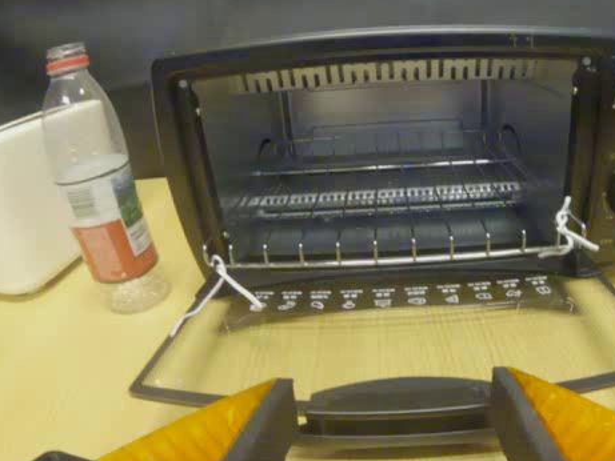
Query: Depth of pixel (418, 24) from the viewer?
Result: 50.2 centimeters
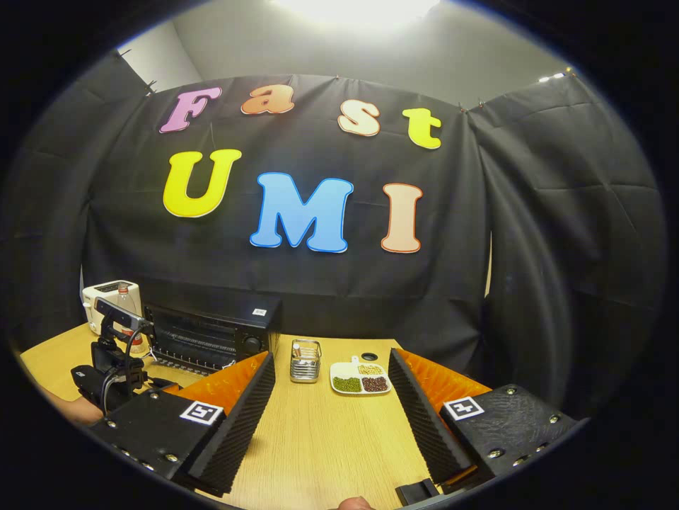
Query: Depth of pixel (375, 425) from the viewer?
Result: 32.5 centimeters
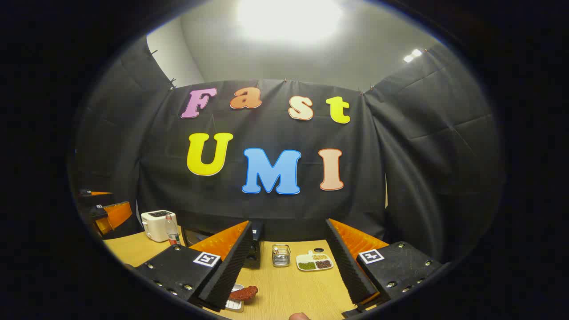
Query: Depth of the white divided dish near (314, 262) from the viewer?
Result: 47.4 centimeters
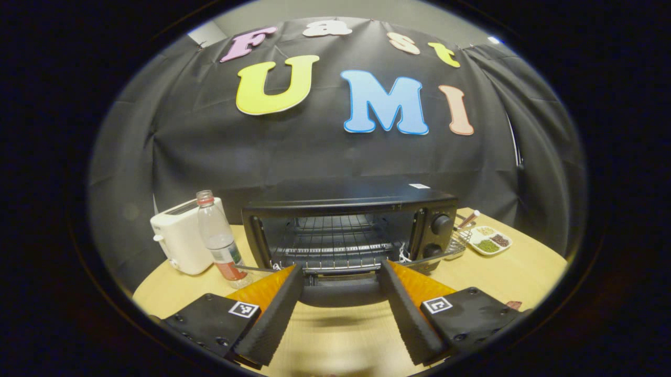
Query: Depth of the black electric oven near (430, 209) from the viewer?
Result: 22.0 centimeters
